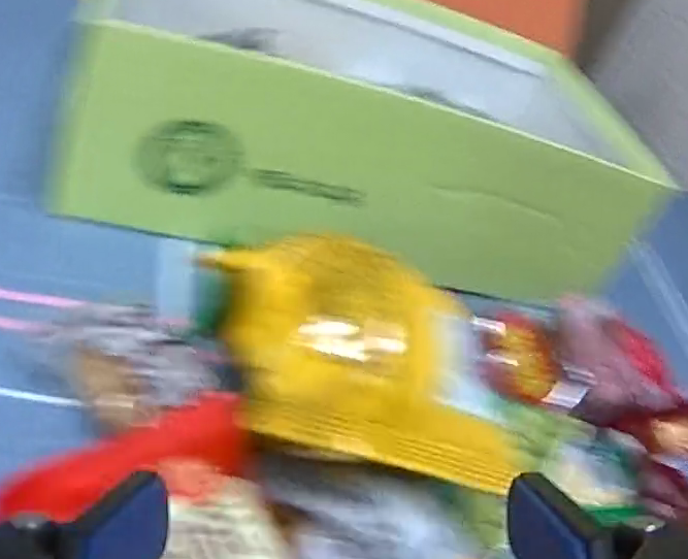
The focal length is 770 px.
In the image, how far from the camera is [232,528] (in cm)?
19.0

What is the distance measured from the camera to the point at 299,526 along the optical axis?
0.215 metres

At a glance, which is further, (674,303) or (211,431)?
(674,303)

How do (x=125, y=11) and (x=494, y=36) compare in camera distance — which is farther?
(x=494, y=36)

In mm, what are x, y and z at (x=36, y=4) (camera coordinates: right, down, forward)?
(-194, -174, 438)

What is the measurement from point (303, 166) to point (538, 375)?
133mm

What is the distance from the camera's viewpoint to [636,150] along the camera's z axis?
378 mm

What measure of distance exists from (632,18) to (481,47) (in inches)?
33.14

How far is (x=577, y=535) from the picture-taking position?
10.5 cm

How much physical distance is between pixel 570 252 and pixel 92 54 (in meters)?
0.241

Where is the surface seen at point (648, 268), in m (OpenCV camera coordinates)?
(0.203, -0.008, 0.488)

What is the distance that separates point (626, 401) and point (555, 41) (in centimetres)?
60.8

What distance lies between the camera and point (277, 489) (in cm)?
22.0

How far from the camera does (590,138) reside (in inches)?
16.32

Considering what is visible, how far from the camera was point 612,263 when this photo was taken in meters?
0.381

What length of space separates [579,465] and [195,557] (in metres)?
0.166

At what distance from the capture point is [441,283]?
14.58 inches

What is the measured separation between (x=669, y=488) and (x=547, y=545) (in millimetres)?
195

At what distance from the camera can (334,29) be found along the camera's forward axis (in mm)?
435

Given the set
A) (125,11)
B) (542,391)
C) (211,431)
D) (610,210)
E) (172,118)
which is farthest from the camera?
(125,11)

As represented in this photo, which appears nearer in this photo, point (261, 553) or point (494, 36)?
point (261, 553)

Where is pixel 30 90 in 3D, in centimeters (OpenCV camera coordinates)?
(-16.1, -9.8, 36.4)

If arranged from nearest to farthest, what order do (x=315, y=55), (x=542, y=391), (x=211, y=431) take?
(x=211, y=431) → (x=542, y=391) → (x=315, y=55)
